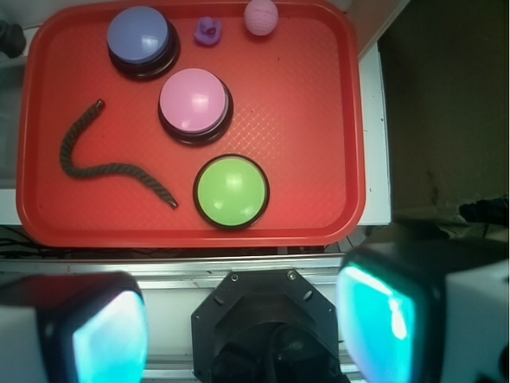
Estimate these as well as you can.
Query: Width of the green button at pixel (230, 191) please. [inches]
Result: 3
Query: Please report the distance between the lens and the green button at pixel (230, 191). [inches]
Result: 11
